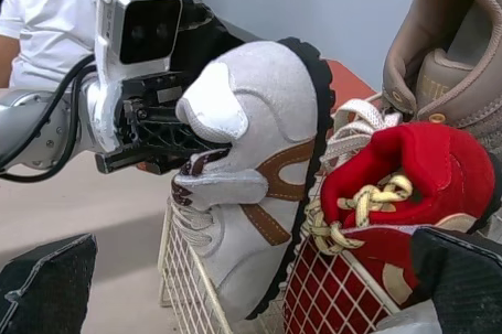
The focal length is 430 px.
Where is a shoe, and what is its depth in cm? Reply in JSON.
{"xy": [262, 98], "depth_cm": 18.4}
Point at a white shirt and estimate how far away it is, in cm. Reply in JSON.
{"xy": [46, 14], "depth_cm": 89.8}
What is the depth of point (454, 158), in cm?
19.3
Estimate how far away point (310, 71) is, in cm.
19.0
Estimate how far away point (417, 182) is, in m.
0.20
